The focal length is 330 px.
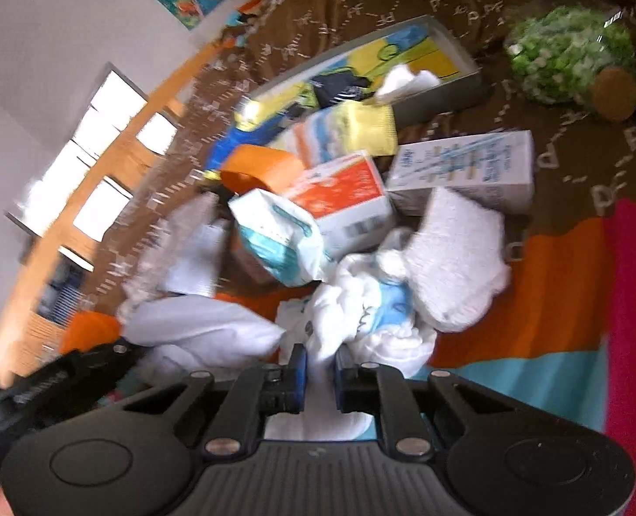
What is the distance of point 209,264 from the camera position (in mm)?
312

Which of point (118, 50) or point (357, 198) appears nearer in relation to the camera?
point (357, 198)

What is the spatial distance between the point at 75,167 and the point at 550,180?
245.4cm

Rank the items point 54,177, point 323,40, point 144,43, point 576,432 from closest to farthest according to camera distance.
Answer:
point 576,432, point 323,40, point 144,43, point 54,177

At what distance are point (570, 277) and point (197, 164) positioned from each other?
464 millimetres

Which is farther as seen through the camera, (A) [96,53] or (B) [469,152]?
(A) [96,53]

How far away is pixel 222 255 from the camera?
1.071 feet

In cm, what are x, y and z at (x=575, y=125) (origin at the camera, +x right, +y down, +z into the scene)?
(20.3, -10.9, 18.0)

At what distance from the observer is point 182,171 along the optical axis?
43.5cm

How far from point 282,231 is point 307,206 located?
69 millimetres

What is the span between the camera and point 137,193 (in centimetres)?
54.7

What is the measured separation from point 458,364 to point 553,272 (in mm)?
73

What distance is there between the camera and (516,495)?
3.5cm

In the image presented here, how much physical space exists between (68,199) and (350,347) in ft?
2.111

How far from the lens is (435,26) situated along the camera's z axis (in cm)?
35.7

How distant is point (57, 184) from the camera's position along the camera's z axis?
1571mm

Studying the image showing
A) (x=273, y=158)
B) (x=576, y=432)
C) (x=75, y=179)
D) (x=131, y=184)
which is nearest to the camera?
(x=576, y=432)

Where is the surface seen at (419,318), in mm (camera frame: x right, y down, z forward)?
(52, 30, 157)

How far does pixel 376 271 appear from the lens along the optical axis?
15.9 cm

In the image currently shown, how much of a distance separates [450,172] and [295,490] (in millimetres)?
222

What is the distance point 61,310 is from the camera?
5.382 ft

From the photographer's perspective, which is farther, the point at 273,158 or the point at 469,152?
the point at 273,158

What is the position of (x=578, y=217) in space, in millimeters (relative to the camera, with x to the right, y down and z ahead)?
(154, -26, 146)
